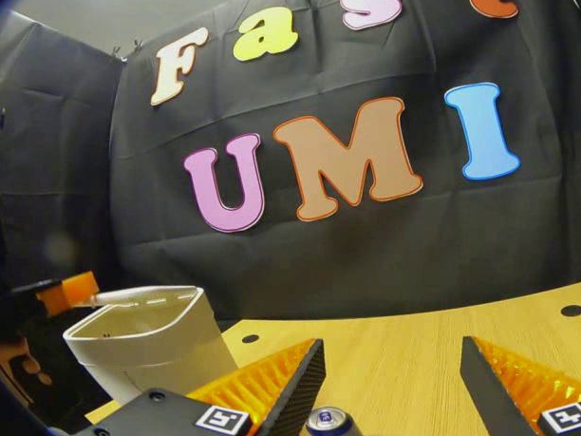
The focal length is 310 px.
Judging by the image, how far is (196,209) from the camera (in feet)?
3.213

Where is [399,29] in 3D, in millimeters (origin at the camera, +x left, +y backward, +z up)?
(-252, -687, 601)

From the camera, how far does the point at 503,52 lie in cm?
58.8

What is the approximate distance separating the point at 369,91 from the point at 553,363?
824 millimetres

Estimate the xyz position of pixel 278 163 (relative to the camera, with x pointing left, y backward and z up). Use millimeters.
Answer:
(37, -869, 171)

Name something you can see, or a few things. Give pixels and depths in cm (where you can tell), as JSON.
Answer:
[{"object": "raised lid", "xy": [142, 293]}, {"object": "blue pop can", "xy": [337, 433], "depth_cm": 27.6}, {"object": "white desktop bin", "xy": [152, 349]}, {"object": "wooden table", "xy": [413, 334], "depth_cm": 62.5}]

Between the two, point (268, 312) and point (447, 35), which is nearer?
point (447, 35)

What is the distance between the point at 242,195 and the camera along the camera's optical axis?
3.065ft

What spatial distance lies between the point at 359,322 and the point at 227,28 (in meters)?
1.175

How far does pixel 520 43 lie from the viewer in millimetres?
559

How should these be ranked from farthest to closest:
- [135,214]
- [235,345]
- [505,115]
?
[135,214], [235,345], [505,115]

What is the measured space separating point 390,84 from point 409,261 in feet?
1.767

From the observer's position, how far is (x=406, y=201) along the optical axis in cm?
74.8

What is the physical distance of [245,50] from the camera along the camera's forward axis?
2.952ft

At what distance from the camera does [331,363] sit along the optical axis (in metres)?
0.601

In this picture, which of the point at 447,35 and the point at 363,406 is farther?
the point at 447,35

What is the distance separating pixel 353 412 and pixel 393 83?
2.768ft

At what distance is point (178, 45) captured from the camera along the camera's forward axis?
95.0 centimetres
